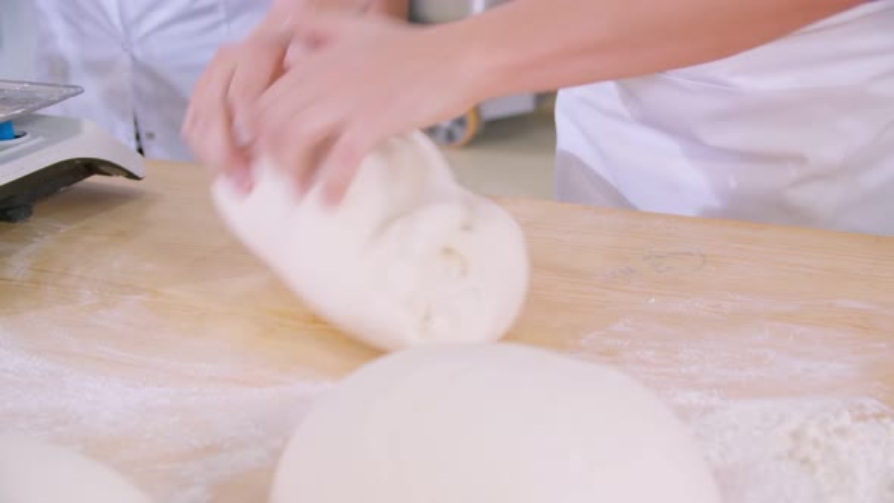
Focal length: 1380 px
Looking at the point at (352, 281) and the point at (784, 247), the one further back is the point at (784, 247).
Out of the point at (346, 403) and the dough @ (388, 247), closest to the camera is the point at (346, 403).
The camera is separated from the point at (849, 97) by 103 centimetres.
